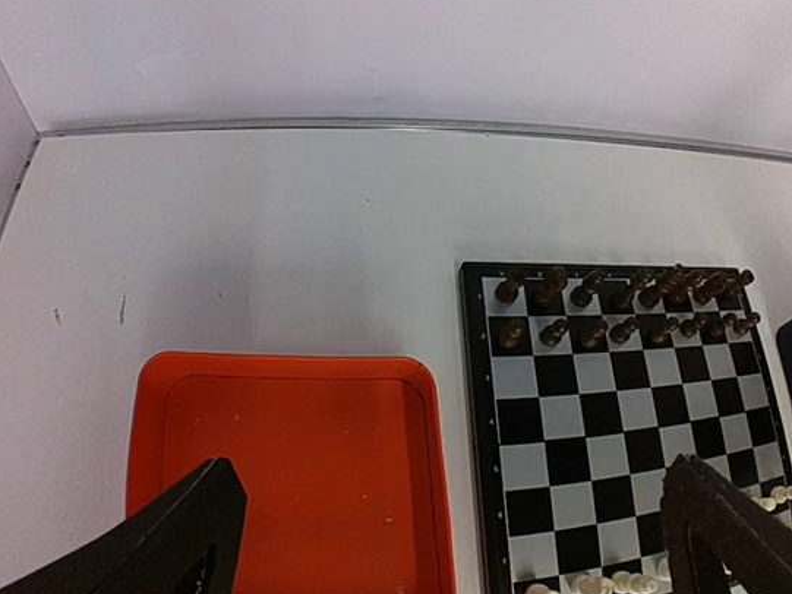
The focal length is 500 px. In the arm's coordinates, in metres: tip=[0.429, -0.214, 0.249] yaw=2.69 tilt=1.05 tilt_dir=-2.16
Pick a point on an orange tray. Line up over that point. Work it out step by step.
Orange tray: pixel (330, 441)
Spot straight below the gripper: (369, 522)
Gap right in the picture ≈ -0.028 m
Gap up in the picture ≈ 0.054 m
Picture right, in the arm's axes = (cos(yaw), sin(yaw)) = (cos(2.69), sin(2.69)) = (-0.900, 0.436)
Picture up, in the arm's axes = (-sin(yaw), cos(yaw)) = (-0.436, -0.900)
Move = gap right × picture right + gap up × picture up = -0.028 × (-0.900, 0.436) + 0.054 × (-0.436, -0.900) = (0.002, -0.061) m
Goal = tip + move = (0.429, -0.214) + (0.002, -0.061) = (0.431, -0.275) m
Distance to move = √(0.002² + (-0.061)²) = 0.061 m
Lined up before moving (within 0.02 m)? 0.061 ≥ 0.02, so no
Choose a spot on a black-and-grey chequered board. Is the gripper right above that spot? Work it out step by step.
Black-and-grey chequered board: pixel (580, 429)
Spot straight below the gripper: (369, 522)
Gap right in the picture ≈ 0.144 m
Gap up in the picture ≈ 0.065 m
Picture right, in the arm's axes = (cos(yaw), sin(yaw)) = (cos(2.69), sin(2.69)) = (-0.900, 0.436)
Picture up, in the arm's axes = (-sin(yaw), cos(yaw)) = (-0.436, -0.900)
Move = gap right × picture right + gap up × picture up = 0.144 × (-0.900, 0.436) + 0.065 × (-0.436, -0.900) = (-0.158, 0.004) m
Goal = tip + move = (0.429, -0.214) + (-0.158, 0.004) = (0.271, -0.210) m
Distance to move = √((-0.158)² + 0.004²) = 0.158 m
Lined up (within 0.02 m)? 0.158 ≥ 0.02, so no
